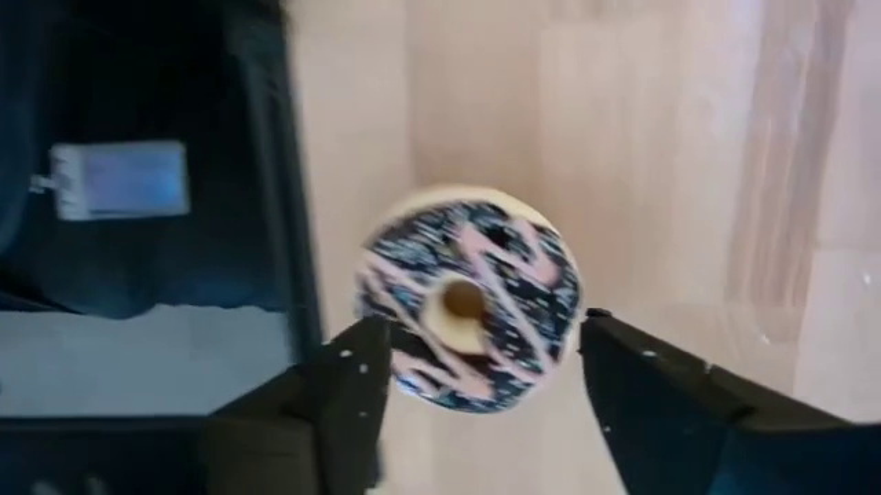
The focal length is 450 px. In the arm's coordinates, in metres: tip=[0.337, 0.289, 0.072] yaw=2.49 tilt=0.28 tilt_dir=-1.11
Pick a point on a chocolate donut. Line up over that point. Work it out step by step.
Chocolate donut: pixel (463, 235)
Where the gripper would land: (504, 278)
Error right in the image ≈ -0.014 m
Error up in the image ≈ 0.013 m
Image right, in the arm's axes = (cos(yaw), sin(yaw)) = (cos(2.49), sin(2.49)) = (-0.795, 0.606)
Image up, in the arm's axes = (-sin(yaw), cos(yaw)) = (-0.606, -0.795)
Move = error right × image right + error up × image up = -0.014 × (-0.795, 0.606) + 0.013 × (-0.606, -0.795) = (0.003, -0.019) m
New position = tip + move = (0.337, 0.289) + (0.003, -0.019) = (0.340, 0.270) m
Length of the move = √(0.003² + (-0.019)²) = 0.019 m
Lined up before the move (within 0.02 m)? 0.019 < 0.02, so yes
